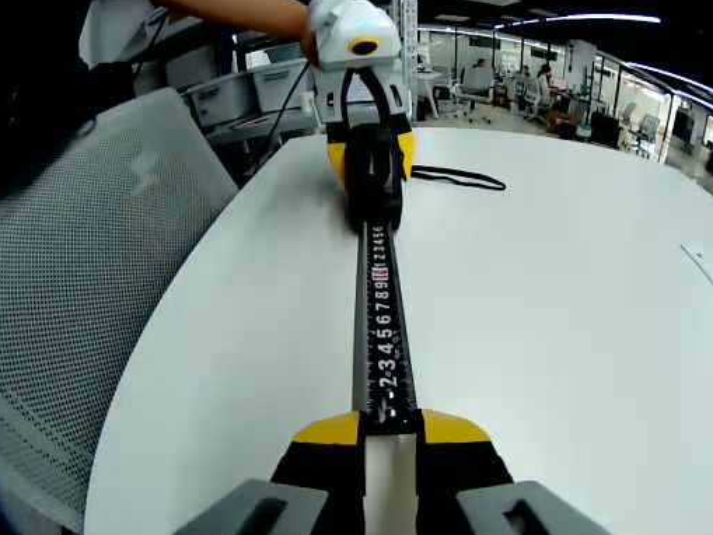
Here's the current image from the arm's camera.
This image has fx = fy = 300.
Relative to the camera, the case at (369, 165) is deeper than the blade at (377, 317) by 7 centimetres.
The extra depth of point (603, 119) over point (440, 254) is 274 centimetres.
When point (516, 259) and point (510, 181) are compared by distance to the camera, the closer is point (516, 259).
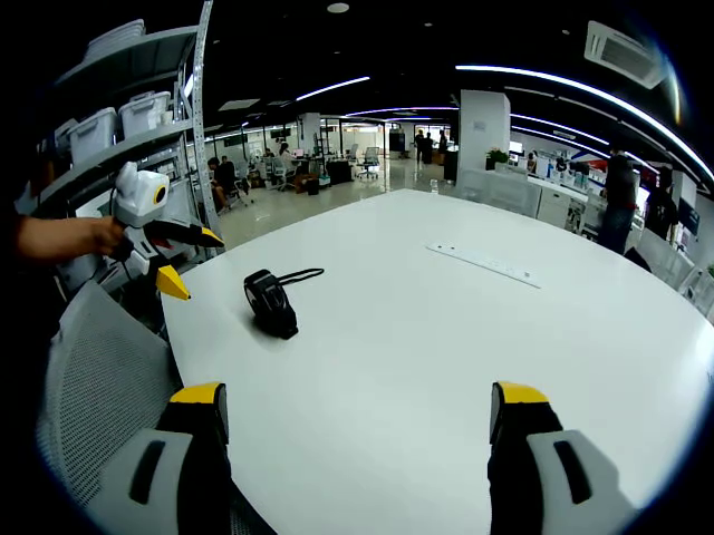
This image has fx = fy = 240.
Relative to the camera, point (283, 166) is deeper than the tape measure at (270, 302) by 428 centimetres.
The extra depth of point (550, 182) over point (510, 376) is 305 centimetres.
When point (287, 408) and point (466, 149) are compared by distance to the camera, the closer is point (287, 408).
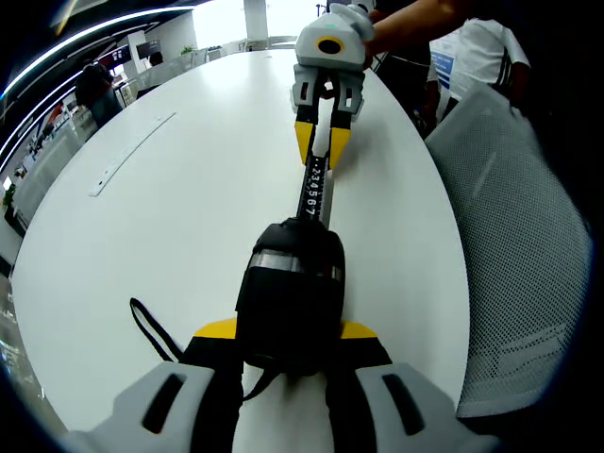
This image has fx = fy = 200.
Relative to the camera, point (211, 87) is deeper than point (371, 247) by 32 centimetres.
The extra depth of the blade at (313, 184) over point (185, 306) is 4 centimetres.
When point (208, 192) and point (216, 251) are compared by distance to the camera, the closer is point (216, 251).
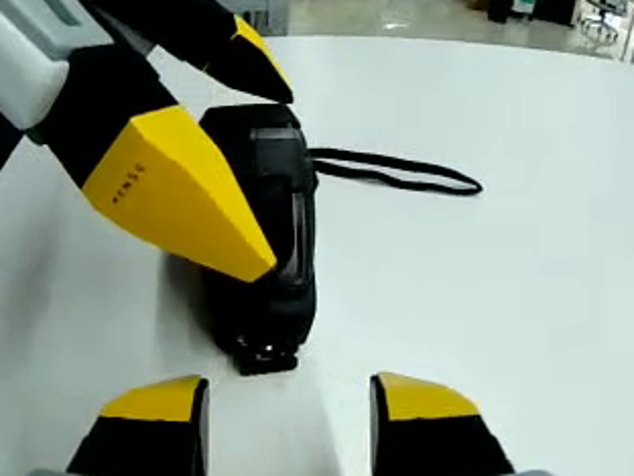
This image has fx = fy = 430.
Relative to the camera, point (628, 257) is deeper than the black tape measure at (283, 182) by 9 centimetres.
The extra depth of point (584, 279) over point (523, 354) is 4 centimetres.
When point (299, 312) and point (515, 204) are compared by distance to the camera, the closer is point (299, 312).
